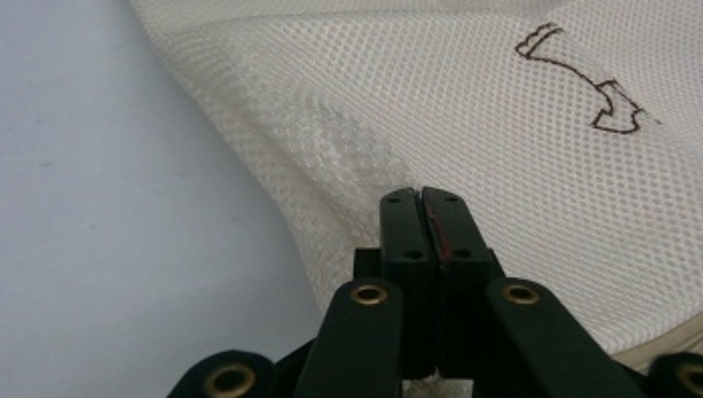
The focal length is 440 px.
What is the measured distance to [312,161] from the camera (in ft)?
0.444

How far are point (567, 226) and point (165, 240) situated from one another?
0.155 m

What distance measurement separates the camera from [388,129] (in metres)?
0.174

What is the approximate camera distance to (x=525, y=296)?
7.4cm

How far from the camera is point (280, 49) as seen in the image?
0.555ft

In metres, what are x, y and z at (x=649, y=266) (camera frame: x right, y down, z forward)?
(0.115, 0.026, 0.160)

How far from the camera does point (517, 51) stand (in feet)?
0.642

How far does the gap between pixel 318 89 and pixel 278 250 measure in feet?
0.206

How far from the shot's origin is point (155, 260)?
161 mm

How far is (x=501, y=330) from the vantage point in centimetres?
6.6

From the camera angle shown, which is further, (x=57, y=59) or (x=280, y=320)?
(x=57, y=59)

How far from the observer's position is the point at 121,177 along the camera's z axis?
18.0 centimetres

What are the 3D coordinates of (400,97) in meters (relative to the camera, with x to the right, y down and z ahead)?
(0.021, -0.042, 0.180)

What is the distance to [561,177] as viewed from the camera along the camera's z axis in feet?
0.579

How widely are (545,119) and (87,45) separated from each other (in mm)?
223

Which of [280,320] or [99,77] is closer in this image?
[280,320]

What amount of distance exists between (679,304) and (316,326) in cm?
13.4

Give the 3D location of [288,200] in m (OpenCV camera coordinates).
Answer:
(-0.021, 0.000, 0.147)

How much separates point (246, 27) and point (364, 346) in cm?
14.6

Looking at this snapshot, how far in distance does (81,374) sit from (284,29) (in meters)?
0.137
